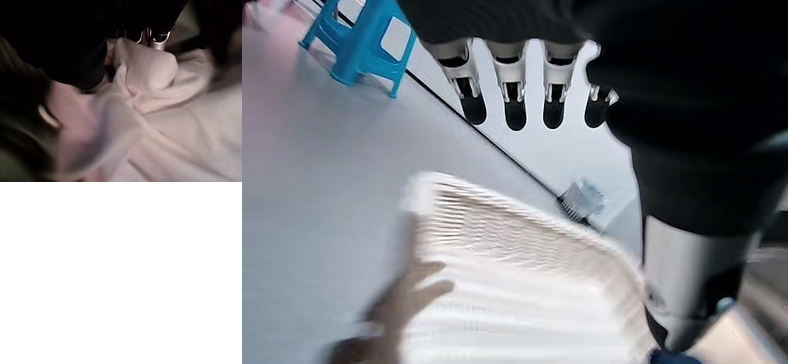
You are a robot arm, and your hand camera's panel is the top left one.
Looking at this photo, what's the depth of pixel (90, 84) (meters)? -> 0.083
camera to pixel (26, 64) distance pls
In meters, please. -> 0.101
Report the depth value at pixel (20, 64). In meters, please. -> 0.102
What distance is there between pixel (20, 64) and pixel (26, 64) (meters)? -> 0.006
